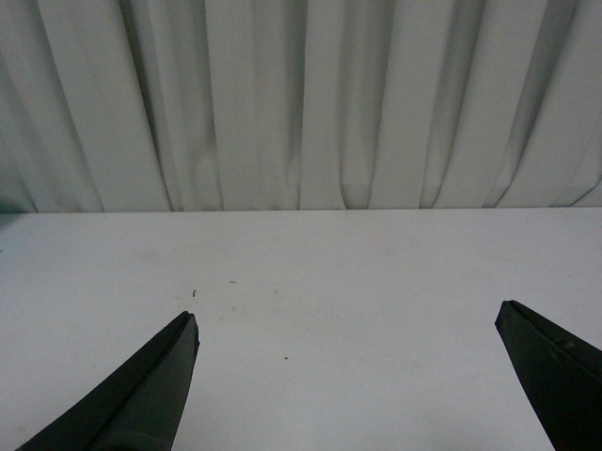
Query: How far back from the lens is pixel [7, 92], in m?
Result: Its depth is about 0.547 m.
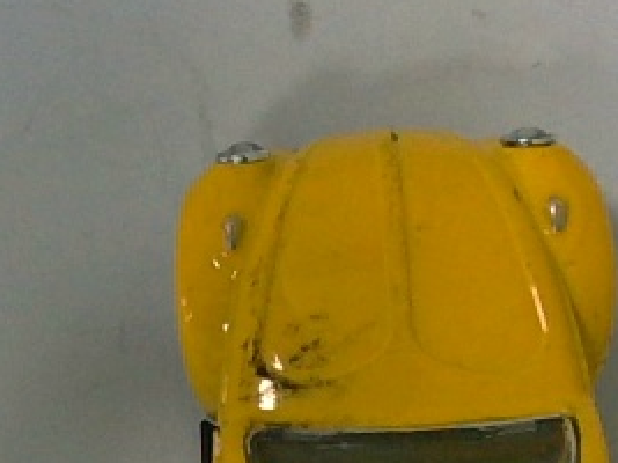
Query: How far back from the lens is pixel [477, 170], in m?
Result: Its depth is about 0.096 m.
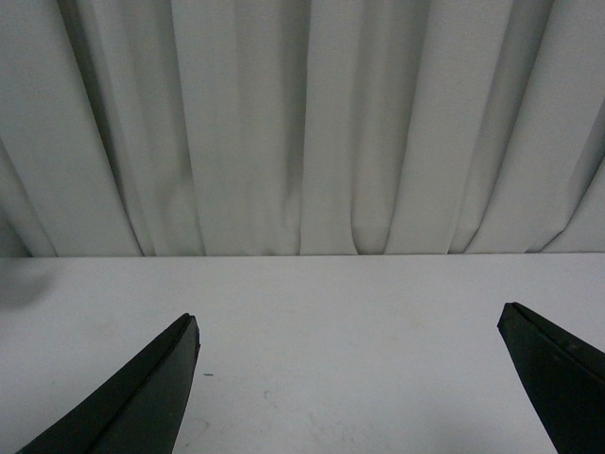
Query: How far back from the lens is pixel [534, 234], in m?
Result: Its depth is about 0.553 m.
